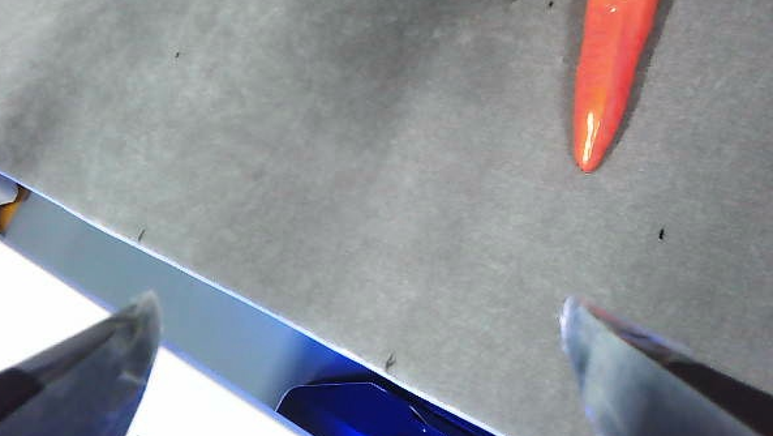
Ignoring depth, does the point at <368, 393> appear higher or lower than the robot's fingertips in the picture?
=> lower
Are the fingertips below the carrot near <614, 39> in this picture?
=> yes
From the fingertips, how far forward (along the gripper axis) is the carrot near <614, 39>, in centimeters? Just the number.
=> 22.1
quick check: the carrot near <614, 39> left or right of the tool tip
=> right
